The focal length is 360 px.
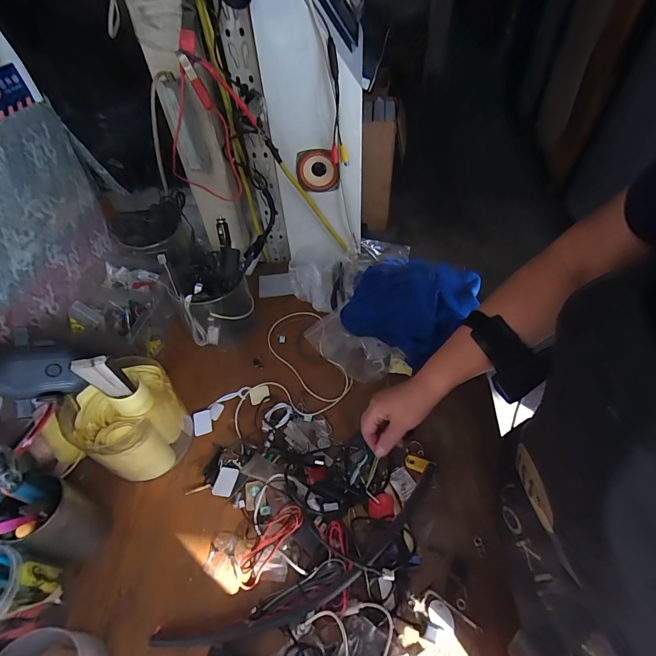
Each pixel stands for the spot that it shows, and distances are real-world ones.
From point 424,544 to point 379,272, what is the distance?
44.0 cm

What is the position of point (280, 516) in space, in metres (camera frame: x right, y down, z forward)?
(-0.058, 0.230, 0.442)

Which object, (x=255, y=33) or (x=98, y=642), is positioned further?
(x=255, y=33)

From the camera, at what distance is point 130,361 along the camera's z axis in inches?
19.70

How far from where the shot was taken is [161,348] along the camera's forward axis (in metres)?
0.64

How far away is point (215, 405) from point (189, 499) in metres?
0.14

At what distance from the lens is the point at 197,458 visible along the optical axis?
515 mm

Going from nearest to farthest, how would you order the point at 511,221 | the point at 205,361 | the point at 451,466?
the point at 451,466, the point at 205,361, the point at 511,221

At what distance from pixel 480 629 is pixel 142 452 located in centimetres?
43.9

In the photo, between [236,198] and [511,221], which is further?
[511,221]

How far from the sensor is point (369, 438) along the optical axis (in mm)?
462

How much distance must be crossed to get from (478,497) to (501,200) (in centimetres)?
186.9

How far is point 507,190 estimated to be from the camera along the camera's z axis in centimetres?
192.9

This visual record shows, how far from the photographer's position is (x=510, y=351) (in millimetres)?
388

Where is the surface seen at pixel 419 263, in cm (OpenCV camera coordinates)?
(17.6, -12.4, 69.9)

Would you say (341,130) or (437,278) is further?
(437,278)

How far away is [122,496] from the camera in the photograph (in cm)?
49.5

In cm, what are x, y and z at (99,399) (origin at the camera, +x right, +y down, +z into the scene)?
(-29.9, 9.3, 47.3)

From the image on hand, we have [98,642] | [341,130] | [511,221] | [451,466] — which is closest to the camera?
[98,642]

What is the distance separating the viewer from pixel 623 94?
1463 millimetres

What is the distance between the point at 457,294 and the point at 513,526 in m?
0.41

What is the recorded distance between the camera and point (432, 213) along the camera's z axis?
1.93 metres

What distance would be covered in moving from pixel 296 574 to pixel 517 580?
0.23m
